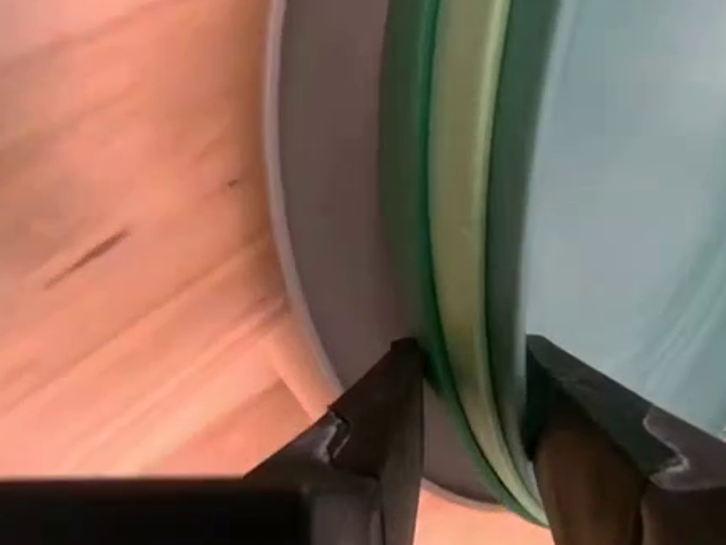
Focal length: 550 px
Question: For the log: distance between pixel [250, 36] and pixel [230, 483] in centimeters? A rough figure will do. Digits only.
Answer: 11

Question: Give me the range from the camera to pixel [513, 203]. Use centimeters. A rough figure will do. Digits only.
Answer: 8

Question: Where in the image do you see a green plate, and how far from the camera (in centimeters)? It may not be in the frame, in which case answer can't see it.
Answer: [460, 227], 9 cm

